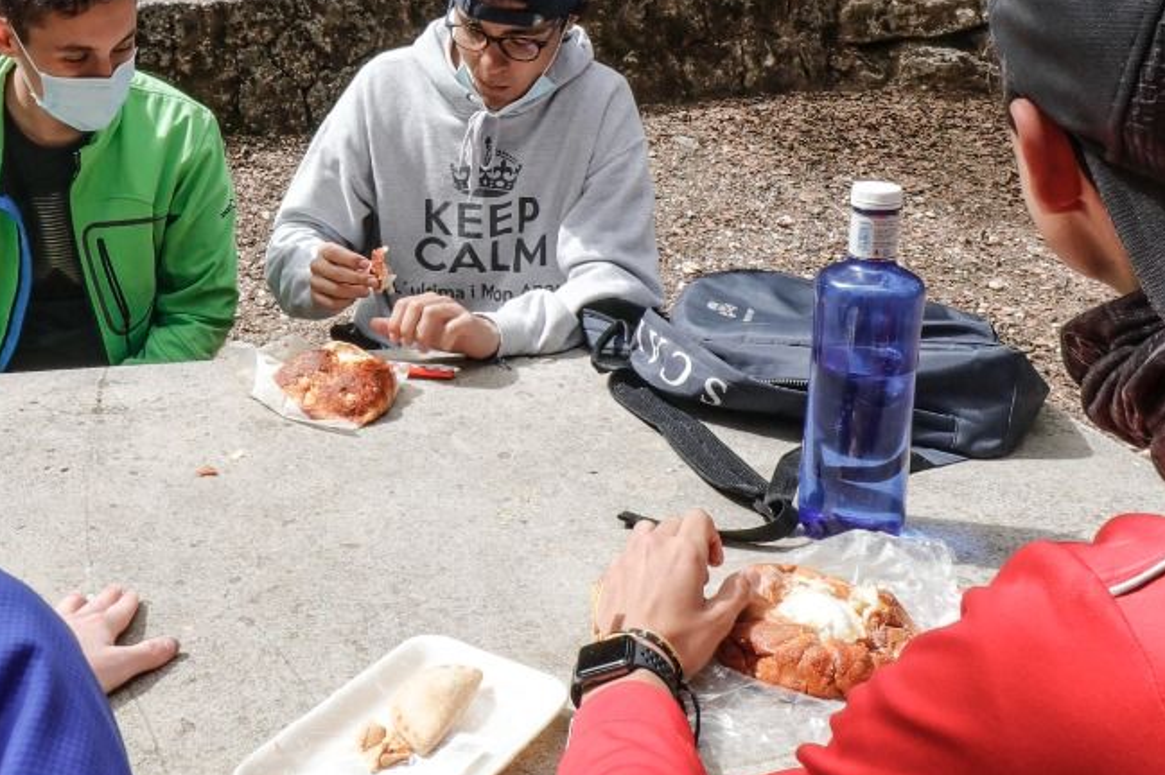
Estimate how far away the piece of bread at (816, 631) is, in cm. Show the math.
Edge pixels: (740, 615), (897, 656)
Real size ≈ 17.2 cm
Apparent size = √((897 - 740)² + (656 - 615)²) = 162 px
Focal length ≈ 1520 px
Distance from the camera = focal length · real size / apparent size = 1520 · 17.2 / 162 = 161.4 cm
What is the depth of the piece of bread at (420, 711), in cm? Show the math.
Edge pixels: (468, 665), (372, 772)
Real size ≈ 14.1 cm
Apparent size = √((468 - 372)² + (772 - 665)²) = 144 px
Distance from the camera = focal length · real size / apparent size = 1520 · 14.1 / 144 = 148.8 cm
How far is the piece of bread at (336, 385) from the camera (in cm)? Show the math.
Edge pixels: (274, 378), (398, 392)
Real size ≈ 18.6 cm
Apparent size = √((398 - 274)² + (392 - 378)²) = 125 px
Distance from the camera = focal length · real size / apparent size = 1520 · 18.6 / 125 = 226.2 cm
